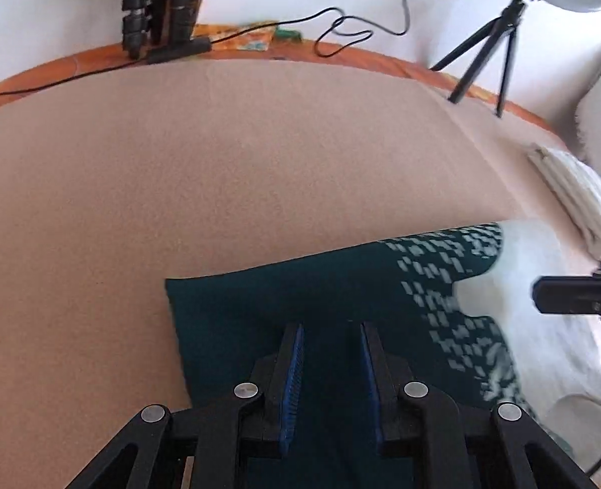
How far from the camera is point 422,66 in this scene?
0.430 metres

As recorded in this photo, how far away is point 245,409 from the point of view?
0.230ft

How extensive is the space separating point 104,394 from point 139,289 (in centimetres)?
5.2

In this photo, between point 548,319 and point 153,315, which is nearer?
point 153,315

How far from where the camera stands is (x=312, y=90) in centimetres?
26.4

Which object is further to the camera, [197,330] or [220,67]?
[220,67]

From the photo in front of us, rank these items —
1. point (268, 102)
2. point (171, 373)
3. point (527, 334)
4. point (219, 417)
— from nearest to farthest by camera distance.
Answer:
point (219, 417), point (171, 373), point (527, 334), point (268, 102)

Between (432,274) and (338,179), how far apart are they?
92mm

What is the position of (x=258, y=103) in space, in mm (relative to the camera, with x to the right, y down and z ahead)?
(-36, -115, 233)

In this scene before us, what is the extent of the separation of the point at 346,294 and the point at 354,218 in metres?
0.064

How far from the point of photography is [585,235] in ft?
0.871

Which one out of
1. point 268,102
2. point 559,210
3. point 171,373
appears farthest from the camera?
point 559,210

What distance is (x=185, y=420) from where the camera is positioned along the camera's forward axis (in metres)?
0.070

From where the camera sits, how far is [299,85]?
0.868ft

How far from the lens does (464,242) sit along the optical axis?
0.155 metres

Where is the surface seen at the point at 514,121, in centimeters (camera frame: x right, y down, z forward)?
(38.6, -23.2, 43.2)

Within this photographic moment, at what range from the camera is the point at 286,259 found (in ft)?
0.521

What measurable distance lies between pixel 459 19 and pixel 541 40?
248mm

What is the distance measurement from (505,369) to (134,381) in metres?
0.176

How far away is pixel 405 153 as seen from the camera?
238 mm

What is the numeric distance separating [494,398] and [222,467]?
0.128 metres

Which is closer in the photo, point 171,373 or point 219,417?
point 219,417

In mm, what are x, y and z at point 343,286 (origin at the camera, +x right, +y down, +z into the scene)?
(19, 19, 136)
